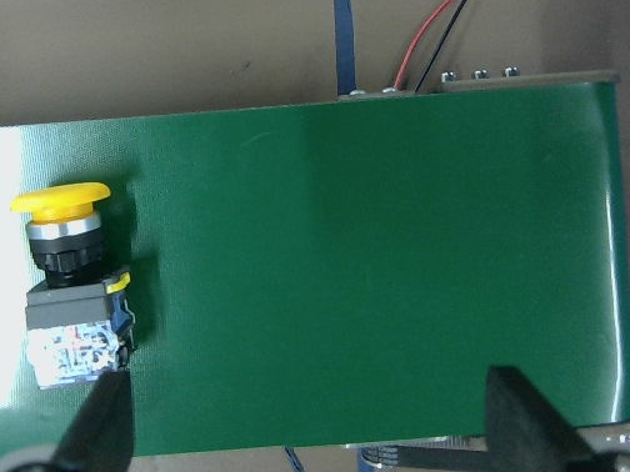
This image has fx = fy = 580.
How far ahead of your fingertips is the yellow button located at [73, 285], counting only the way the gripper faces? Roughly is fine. 8 cm.
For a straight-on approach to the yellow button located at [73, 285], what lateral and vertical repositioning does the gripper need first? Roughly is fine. 9 cm to the left; 0 cm up.
